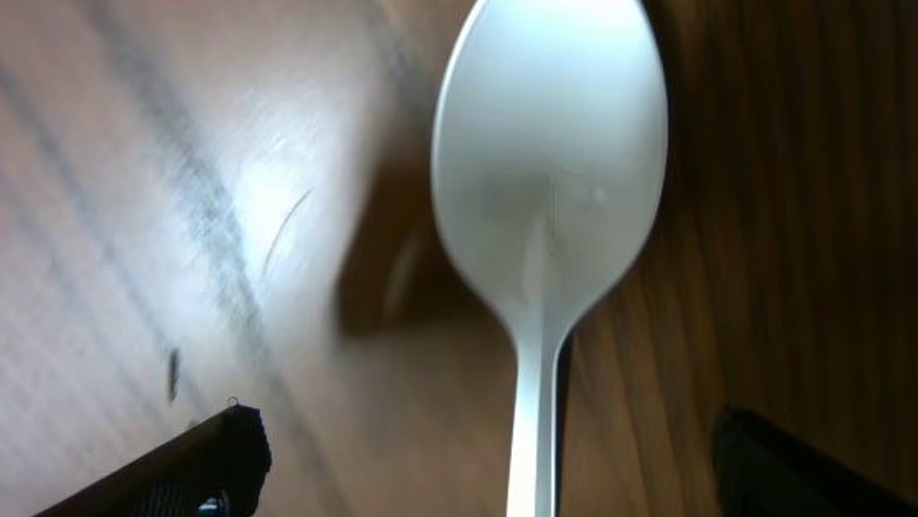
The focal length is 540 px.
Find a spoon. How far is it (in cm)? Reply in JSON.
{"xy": [550, 122], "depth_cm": 8.8}
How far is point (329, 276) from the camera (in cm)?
10.8
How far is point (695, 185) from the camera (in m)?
0.099
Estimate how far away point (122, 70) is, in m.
0.094
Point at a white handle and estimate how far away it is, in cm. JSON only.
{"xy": [532, 477], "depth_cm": 12.5}
